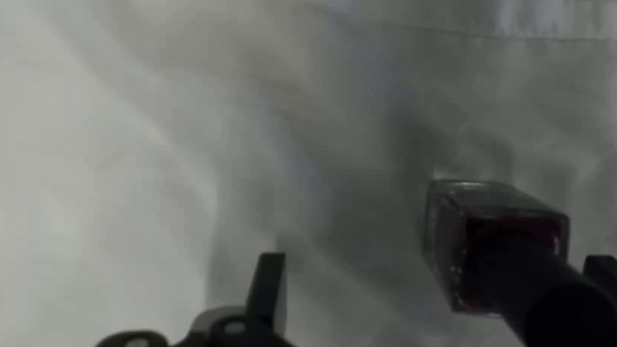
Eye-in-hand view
Depth to pixel <214, 135>, please. (Unit: m) Answer: About 0.173 meters.
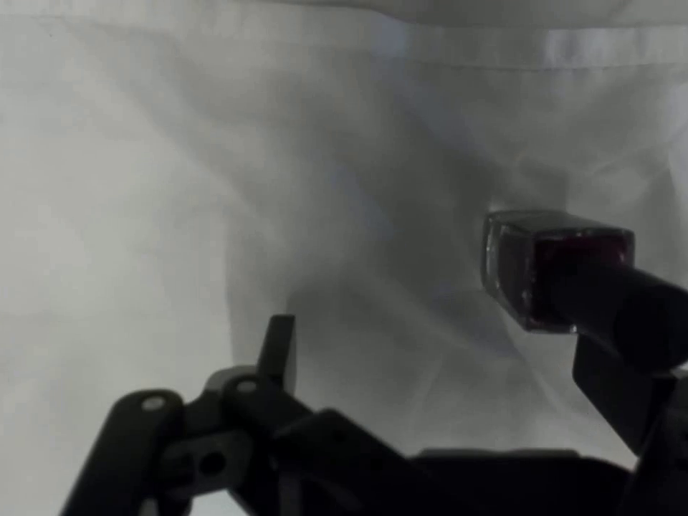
Depth to pixel <269, 252>, please. (Unit: m) Answer: About 0.178 meters.
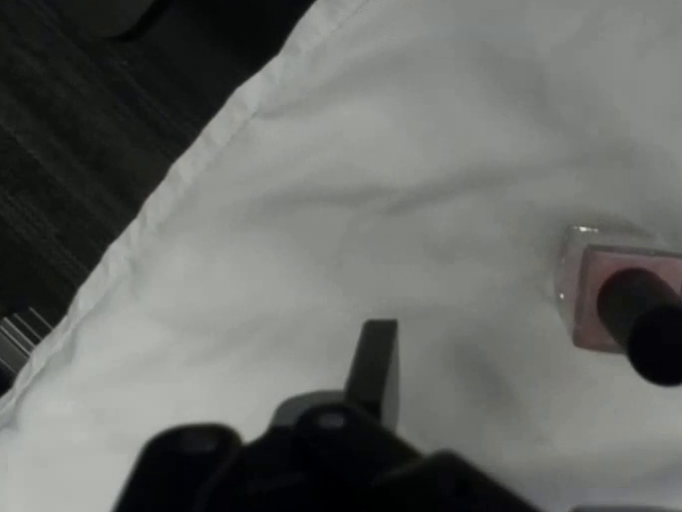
Depth to pixel <654, 275>, please. (Unit: m) Answer: About 0.164 meters.
